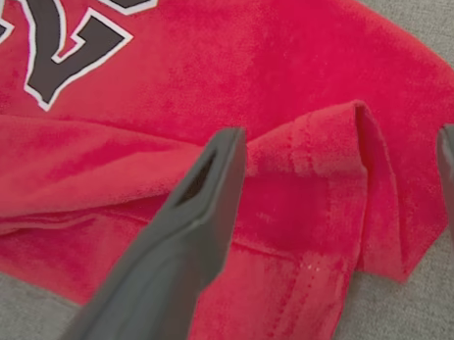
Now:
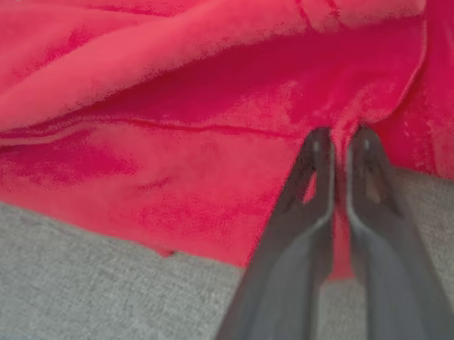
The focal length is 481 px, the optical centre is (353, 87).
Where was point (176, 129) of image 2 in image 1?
hidden
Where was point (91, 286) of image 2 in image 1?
out of view
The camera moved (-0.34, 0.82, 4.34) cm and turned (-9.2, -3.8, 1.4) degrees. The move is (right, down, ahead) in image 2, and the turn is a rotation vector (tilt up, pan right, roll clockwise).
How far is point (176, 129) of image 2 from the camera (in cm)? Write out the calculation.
Same point in image 1: hidden, so can't triangulate
Depth ≈ 12.7 cm
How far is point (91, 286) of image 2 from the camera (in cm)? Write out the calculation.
Same point in image 1: out of view, so can't triangulate
Depth ≈ 13.2 cm
